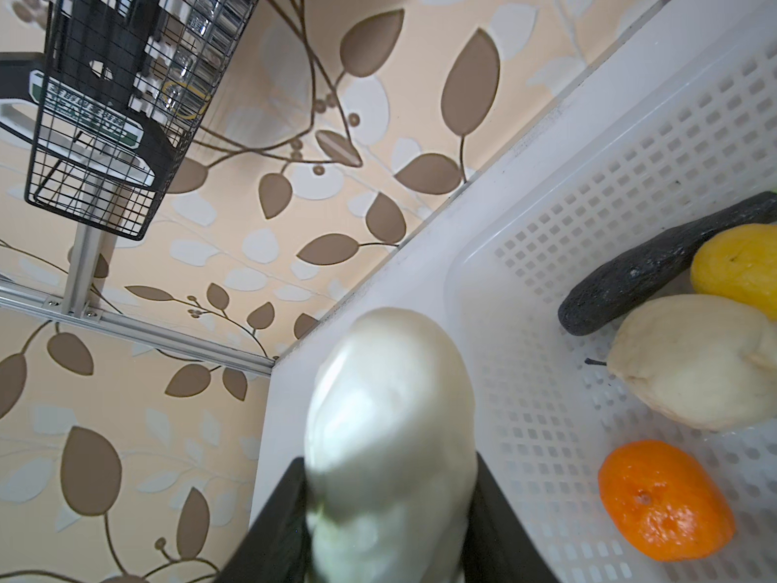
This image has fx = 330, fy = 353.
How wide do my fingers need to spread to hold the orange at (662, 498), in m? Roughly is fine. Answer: approx. 0.06 m
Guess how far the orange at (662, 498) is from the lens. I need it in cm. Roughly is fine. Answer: approx. 18 cm
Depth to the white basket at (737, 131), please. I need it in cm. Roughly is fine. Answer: approx. 20 cm
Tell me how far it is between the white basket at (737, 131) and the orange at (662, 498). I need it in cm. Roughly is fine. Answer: approx. 21 cm
